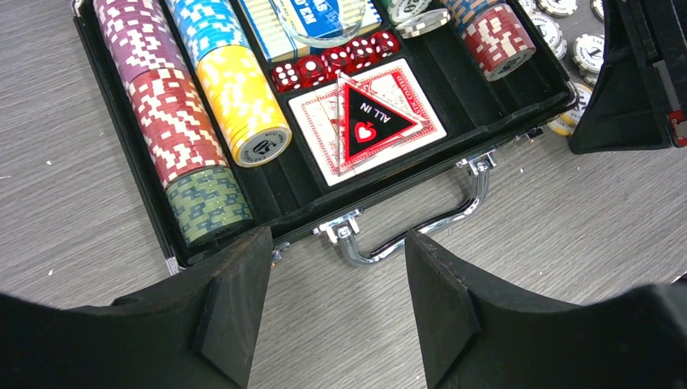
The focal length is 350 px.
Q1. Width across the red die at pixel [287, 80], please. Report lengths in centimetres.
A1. The red die at pixel [287, 80]: about 1.8 cm.

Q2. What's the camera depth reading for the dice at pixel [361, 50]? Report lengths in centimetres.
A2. It's roughly 24.7 cm from the lens.

